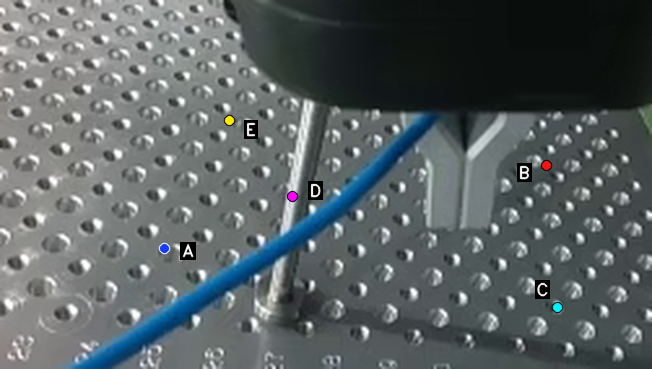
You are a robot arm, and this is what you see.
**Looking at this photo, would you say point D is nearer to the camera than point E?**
yes

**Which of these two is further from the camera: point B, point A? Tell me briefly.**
Point B sits farther back.

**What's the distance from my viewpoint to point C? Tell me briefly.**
Maybe 0.311 meters.

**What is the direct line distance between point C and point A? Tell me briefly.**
It comes to 0.155 meters.

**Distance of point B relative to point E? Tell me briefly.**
Straight line: 0.152 meters.

